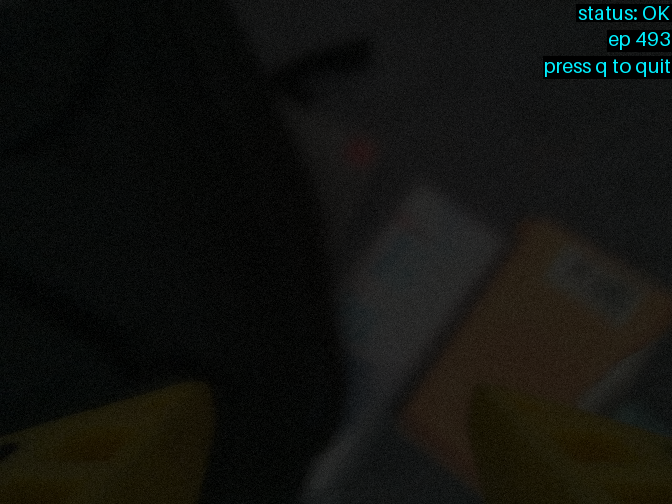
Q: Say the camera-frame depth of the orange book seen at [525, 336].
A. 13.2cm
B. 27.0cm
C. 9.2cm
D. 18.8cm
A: B
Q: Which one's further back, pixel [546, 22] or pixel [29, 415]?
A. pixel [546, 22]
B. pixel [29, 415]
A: A
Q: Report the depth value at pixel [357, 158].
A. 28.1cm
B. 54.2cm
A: A
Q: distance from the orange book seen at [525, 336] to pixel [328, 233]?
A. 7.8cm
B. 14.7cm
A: B
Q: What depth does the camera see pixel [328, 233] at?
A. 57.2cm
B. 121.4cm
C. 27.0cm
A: C
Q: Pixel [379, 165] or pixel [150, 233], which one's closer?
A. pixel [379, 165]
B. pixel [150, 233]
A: B
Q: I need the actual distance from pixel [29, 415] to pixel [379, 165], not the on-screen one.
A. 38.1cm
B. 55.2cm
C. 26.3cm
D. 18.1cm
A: C
